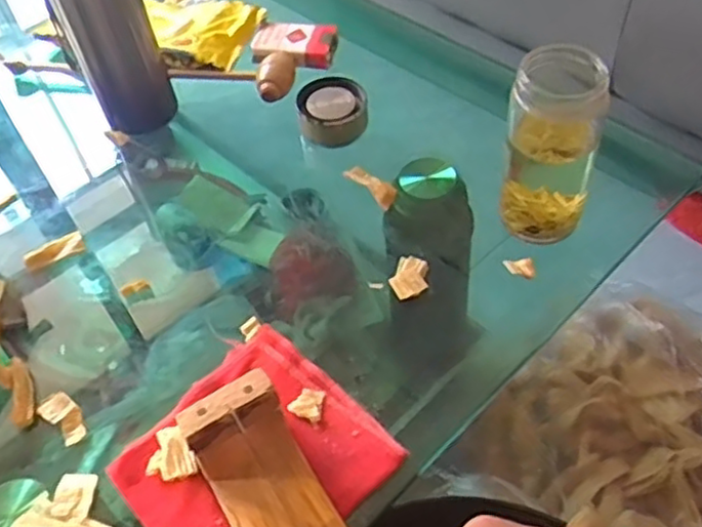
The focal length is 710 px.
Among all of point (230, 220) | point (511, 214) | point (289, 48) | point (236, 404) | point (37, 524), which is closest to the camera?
point (236, 404)

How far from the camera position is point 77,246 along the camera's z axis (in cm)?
62.4

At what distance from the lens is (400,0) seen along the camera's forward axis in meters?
1.245

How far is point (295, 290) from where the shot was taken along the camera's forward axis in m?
0.867

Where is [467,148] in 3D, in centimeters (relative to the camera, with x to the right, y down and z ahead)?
(19.4, -19.2, 117.8)

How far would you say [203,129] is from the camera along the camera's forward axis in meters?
1.181

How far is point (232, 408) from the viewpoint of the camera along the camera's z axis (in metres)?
0.431

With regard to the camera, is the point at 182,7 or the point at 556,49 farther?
the point at 182,7

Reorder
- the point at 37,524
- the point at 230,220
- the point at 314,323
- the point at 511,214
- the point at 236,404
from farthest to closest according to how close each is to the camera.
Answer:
1. the point at 230,220
2. the point at 314,323
3. the point at 511,214
4. the point at 37,524
5. the point at 236,404

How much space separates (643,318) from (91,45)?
2.423 feet

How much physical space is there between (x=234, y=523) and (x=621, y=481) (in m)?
0.546

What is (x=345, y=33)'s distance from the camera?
114.3cm

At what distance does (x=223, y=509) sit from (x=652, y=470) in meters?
0.592

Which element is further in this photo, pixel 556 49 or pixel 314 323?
pixel 314 323

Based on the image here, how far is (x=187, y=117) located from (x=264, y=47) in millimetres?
449

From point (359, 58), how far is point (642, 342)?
0.630 metres

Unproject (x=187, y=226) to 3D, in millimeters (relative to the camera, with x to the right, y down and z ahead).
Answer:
(-215, -49, 948)

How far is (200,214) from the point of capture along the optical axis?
0.950 metres

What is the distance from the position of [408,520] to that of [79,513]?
22.6cm

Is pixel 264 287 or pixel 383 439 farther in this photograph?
pixel 264 287

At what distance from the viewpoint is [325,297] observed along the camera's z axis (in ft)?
2.775

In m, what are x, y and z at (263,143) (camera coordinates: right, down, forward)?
(-0.140, -0.194, 1.153)

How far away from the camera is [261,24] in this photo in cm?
77.3
